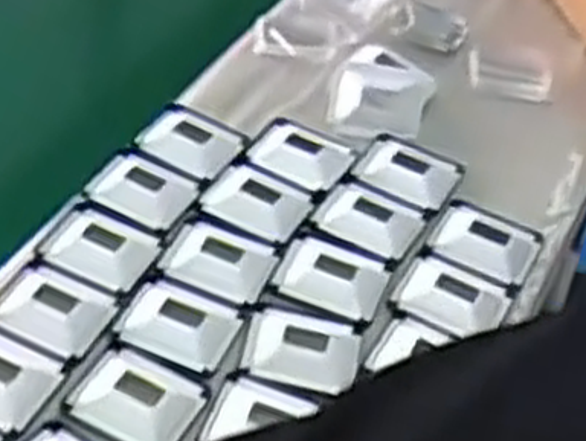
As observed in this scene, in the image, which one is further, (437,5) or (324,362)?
(437,5)

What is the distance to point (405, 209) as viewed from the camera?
95.3 cm

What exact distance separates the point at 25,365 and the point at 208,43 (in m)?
0.659

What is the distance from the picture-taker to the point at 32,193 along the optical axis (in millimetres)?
1430

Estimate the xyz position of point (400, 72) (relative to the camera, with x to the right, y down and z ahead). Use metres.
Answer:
(0.095, -0.131, 1.050)

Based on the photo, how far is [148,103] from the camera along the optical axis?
1.404 m

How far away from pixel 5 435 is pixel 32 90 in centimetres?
70.8

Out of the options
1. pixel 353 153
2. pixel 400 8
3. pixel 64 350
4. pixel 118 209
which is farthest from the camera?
pixel 400 8

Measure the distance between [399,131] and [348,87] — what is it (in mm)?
59

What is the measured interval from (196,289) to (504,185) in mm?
337

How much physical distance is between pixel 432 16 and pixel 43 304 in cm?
53.8

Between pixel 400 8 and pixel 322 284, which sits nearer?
pixel 322 284

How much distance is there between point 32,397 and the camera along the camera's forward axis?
776 mm

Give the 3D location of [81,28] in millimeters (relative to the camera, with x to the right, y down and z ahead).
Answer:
(-246, -224, 1362)

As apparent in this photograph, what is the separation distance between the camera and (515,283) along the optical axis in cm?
91.9

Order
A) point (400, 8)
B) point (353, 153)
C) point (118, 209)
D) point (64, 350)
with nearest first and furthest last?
point (64, 350), point (118, 209), point (353, 153), point (400, 8)

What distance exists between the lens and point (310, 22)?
45.36 inches

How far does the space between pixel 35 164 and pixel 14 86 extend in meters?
0.102

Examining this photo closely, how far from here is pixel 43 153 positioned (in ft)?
4.642

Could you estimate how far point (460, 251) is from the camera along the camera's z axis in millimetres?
931

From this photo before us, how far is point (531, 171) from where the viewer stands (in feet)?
3.515

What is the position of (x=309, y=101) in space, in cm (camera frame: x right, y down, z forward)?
(1.4, -10.7, 106.4)
